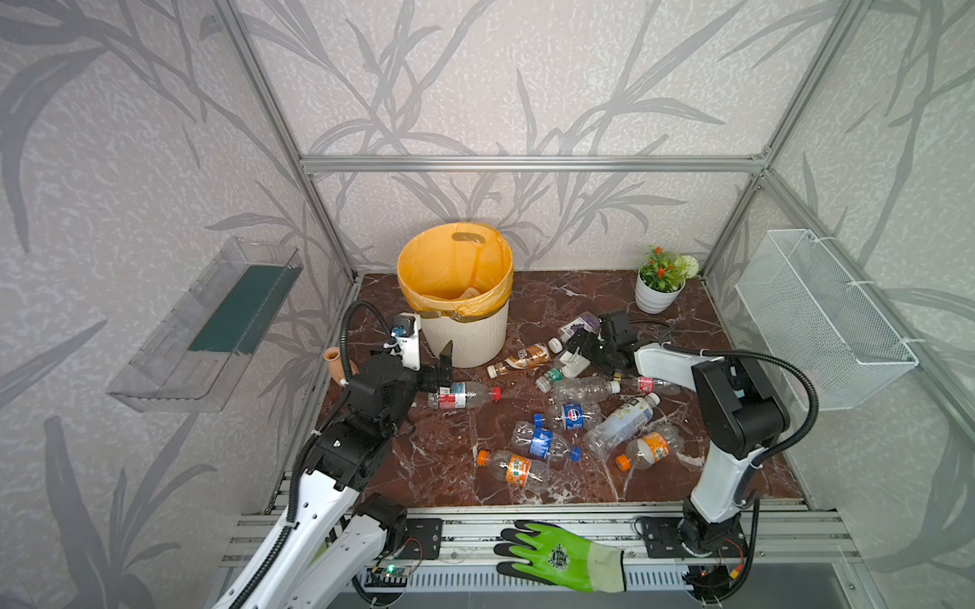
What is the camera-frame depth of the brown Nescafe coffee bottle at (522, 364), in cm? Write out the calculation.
Physical size ≈ 15.3 cm
Edges: (495, 378), (548, 351)
Size in the image = √((548 − 495)² + (378 − 351)²) = 59 px
Focal length ≈ 370 px
Distance = focal length × physical size ÷ size in the image = 370 × 15.3 ÷ 59 = 95.9 cm
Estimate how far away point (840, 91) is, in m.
0.772
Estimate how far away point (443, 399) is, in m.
0.885
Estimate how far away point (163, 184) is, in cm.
61.2
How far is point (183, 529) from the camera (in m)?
0.651
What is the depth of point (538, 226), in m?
1.141
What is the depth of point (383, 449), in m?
0.514
